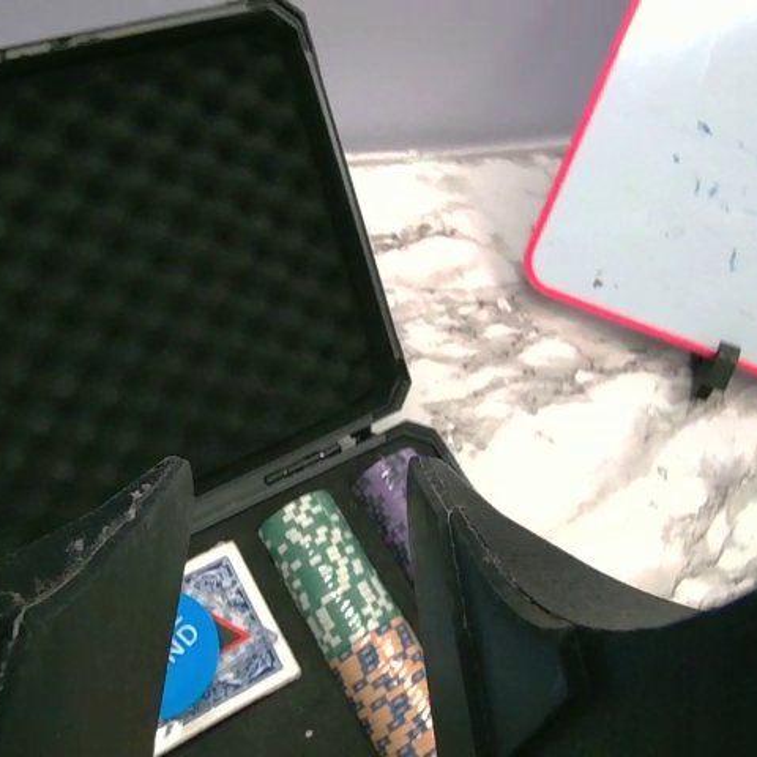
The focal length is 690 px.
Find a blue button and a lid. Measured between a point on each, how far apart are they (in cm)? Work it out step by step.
Blue button: pixel (193, 655), depth ≈ 26.9 cm
Lid: pixel (26, 284), depth ≈ 29.8 cm
Difference in the image plane ≈ 17.1 cm
Depth difference = 29.8 - 26.9 = 2.9 cm
Total distance = sqrt(difference in the image plane^2 + depth difference^2) = sqrt(17.1^2 + 2.9^2) = 17.3 cm
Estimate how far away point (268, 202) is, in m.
0.340
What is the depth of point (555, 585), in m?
0.079
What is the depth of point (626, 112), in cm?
42.8
